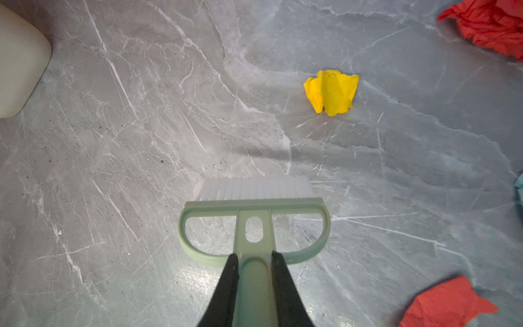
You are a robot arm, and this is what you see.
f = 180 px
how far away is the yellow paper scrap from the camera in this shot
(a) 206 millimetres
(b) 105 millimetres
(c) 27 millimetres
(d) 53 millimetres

(a) 206 millimetres

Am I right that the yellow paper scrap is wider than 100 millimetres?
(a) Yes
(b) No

(b) No

